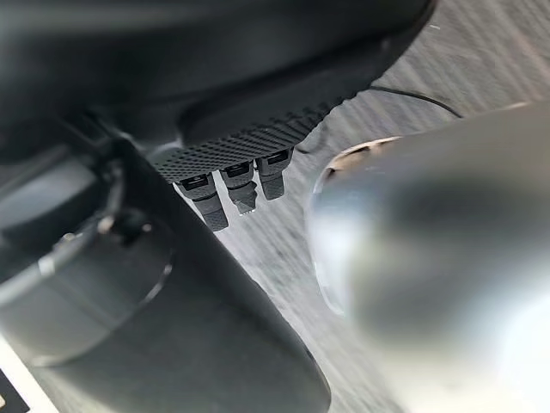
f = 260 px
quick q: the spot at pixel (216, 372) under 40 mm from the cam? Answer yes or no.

No

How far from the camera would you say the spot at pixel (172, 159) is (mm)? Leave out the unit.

83

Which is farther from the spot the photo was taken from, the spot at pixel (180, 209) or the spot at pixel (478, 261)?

spot at pixel (478, 261)

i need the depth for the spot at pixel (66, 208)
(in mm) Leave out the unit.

53

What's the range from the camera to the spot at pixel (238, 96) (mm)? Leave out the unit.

64

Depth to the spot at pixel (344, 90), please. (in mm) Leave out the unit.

71

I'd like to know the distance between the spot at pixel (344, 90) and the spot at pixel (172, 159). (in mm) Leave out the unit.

56

